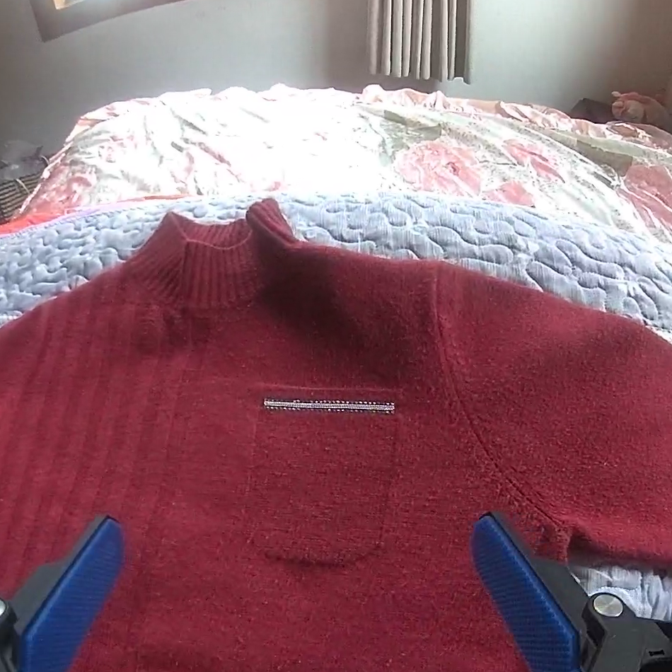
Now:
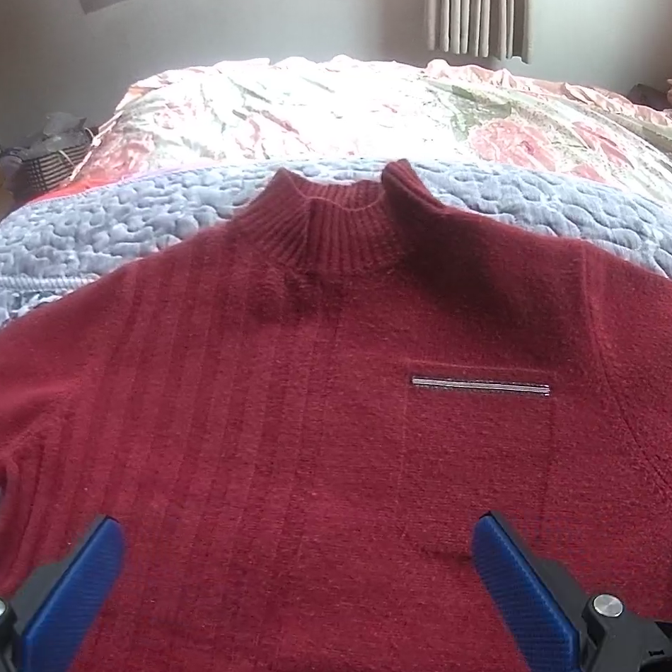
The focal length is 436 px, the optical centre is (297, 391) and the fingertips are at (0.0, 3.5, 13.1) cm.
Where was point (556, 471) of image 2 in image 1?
[397, 484]
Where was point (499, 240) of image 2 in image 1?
[346, 269]
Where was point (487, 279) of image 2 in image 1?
[335, 306]
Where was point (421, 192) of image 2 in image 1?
[278, 229]
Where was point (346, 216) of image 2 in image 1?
[217, 254]
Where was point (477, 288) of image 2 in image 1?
[325, 315]
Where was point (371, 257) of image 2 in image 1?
[235, 291]
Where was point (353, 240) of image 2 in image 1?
[221, 277]
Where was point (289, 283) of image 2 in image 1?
[167, 318]
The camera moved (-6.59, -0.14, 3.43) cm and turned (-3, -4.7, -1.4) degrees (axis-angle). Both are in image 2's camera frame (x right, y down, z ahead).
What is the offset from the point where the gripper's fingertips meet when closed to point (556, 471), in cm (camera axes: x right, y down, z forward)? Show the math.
Same point in image 1: (397, 484)
Lens distortion: too large to triangulate
Depth by eye ≈ 20.7 cm
Right of the camera ≈ 14.3 cm
Down from the camera ≈ 4.4 cm
From the fingertips = (right, down, depth) - fingertips = (14.3, 4.4, 20.7) - (0.0, 3.5, 13.1) = (14.3, 0.9, 7.6) cm
Between the fingers? no
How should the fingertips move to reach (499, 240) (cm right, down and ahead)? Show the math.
Same point in image 1: (346, 269)
Lens distortion: too large to triangulate
Depth by eye ≈ 23.3 cm
Right of the camera ≈ 12.2 cm
Down from the camera ≈ -9.2 cm
From the fingertips = (right, down, depth) - fingertips = (12.2, -9.2, 23.3) - (0.0, 3.5, 13.1) = (12.2, -12.7, 10.2) cm
Between the fingers? no
